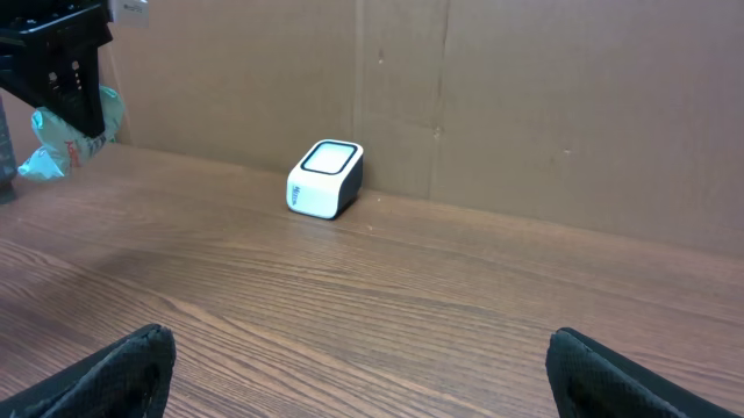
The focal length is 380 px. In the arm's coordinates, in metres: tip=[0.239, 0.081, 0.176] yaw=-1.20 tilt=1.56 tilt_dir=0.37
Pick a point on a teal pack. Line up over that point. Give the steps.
Teal pack: pixel (68, 149)
Where the gripper would land: below the image
Gap right in the image ≈ -0.253 m
Gap up in the image ≈ 0.229 m
Image right, in the arm's axes = (cos(yaw), sin(yaw)) = (cos(-1.20), sin(-1.20)) = (0.362, -0.932)
Image up, in the arm's axes = (-sin(yaw), cos(yaw)) = (0.932, 0.362)
Move = gap right · image right + gap up · image up = -0.253 · (0.362, -0.932) + 0.229 · (0.932, 0.362) = (0.122, 0.319) m
Target = tip + move = (0.239, 0.081) + (0.122, 0.319) = (0.361, 0.400) m
Distance to move = √(0.122² + 0.319²) = 0.342 m
Lined up before moving (within 0.02 m)? 0.342 ≥ 0.02, so no
